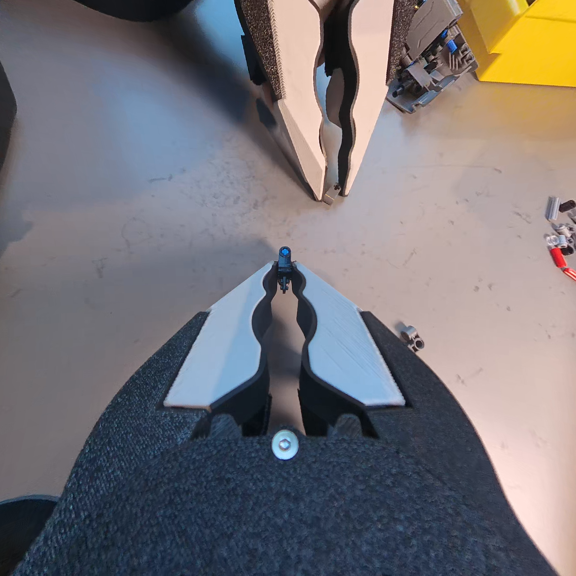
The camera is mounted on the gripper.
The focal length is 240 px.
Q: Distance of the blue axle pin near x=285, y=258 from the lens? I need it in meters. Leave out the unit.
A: 0.145
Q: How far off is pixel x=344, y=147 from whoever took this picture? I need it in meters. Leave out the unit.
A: 0.161
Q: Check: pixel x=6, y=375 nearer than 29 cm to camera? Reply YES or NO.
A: YES
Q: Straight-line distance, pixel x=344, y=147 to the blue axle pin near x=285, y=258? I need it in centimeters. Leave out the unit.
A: 8.7
